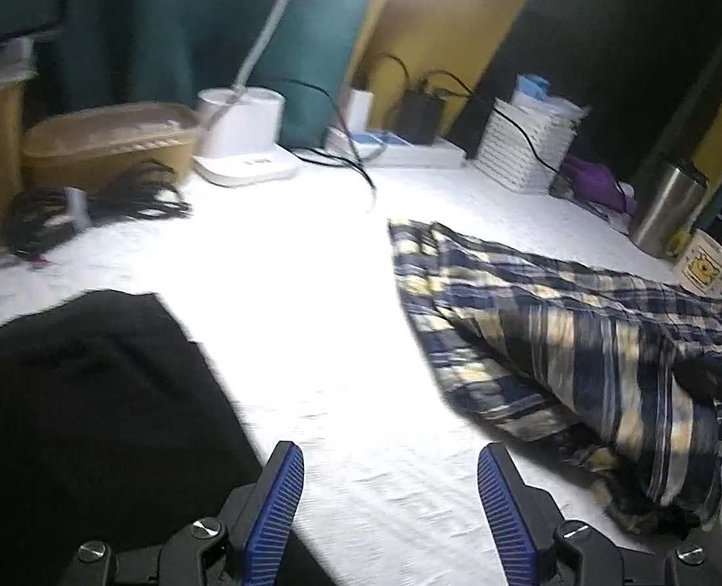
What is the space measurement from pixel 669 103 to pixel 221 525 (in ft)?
3.494

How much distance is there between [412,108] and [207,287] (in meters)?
0.368

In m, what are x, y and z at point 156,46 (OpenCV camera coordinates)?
(-0.196, -0.243, 0.297)

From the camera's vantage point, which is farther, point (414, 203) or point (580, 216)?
point (580, 216)

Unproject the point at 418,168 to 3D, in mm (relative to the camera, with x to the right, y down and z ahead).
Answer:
(72, -163, 502)

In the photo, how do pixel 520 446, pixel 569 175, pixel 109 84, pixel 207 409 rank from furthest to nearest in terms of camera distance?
pixel 569 175, pixel 109 84, pixel 520 446, pixel 207 409

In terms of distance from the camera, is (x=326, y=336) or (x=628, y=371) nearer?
(x=628, y=371)

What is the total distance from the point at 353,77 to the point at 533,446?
44.3 cm

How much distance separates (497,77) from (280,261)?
17.68 inches

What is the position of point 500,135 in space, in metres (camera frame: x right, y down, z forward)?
(0.191, -0.229, 0.518)

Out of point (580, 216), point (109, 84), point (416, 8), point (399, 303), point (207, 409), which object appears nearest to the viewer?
point (207, 409)

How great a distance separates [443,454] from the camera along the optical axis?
187 mm

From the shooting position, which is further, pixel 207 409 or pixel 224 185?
pixel 224 185

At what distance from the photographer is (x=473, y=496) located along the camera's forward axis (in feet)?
0.558

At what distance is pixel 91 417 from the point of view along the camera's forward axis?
13.4cm

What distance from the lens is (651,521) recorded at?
15.6cm

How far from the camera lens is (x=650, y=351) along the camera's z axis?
0.563 feet

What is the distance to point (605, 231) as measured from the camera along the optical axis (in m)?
0.522

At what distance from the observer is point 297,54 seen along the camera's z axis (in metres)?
0.352

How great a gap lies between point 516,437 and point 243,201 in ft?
0.912

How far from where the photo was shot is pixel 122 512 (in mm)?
114

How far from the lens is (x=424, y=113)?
1.547ft

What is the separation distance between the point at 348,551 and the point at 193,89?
16.32 inches
